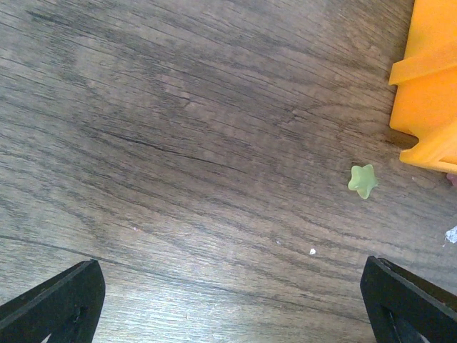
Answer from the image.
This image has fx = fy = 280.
forward reach from the jaw tips to the orange bin at pixel [424, 112] (mm): 85
left or right from the gripper to the orange bin at pixel [424, 112]: right
up-down alignment to the orange bin at pixel [424, 112], tool frame (mm; use signs: + is up): +37
